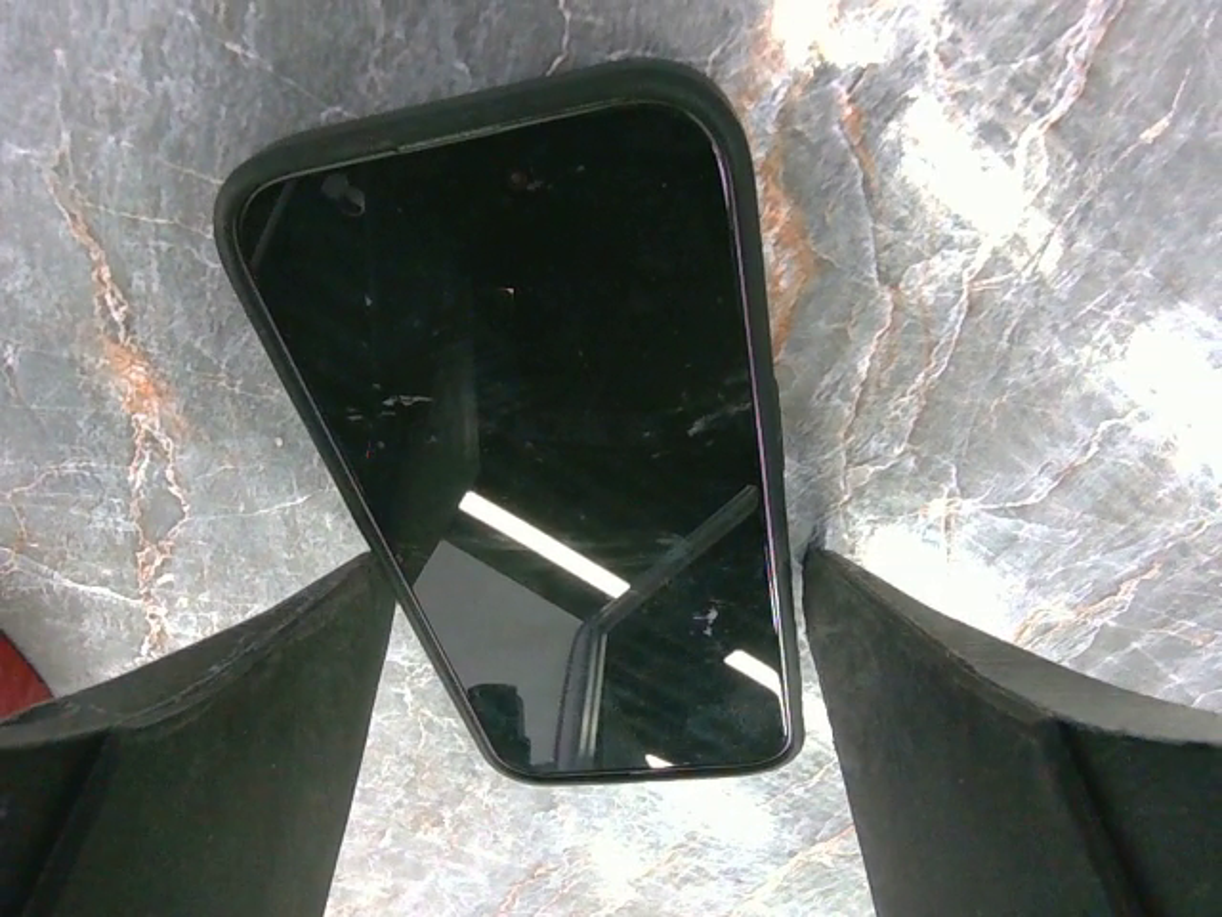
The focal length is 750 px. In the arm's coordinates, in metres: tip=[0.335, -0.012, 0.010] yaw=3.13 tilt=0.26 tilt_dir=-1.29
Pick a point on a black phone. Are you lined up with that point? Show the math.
Black phone: at (503, 285)
Spot straight below the gripper: (598, 564)
Offset right in the image: about -0.014 m
Offset up in the image: about 0.060 m
Image right, in the arm's axes = (cos(yaw), sin(yaw)) = (cos(3.13), sin(3.13)) = (-1.000, 0.012)
Image up, in the arm's axes = (-sin(yaw), cos(yaw)) = (-0.012, -1.000)
Move = offset right * image right + offset up * image up = -0.014 * (-1.000, 0.012) + 0.060 * (-0.012, -1.000) = (0.013, -0.060) m
New position = tip + move = (0.335, -0.012) + (0.013, -0.060) = (0.348, -0.072) m
Distance to move = sqrt(0.013^2 + (-0.060)^2) = 0.061 m
Lined up (within 0.02 m)? 0.061 >= 0.02, so no
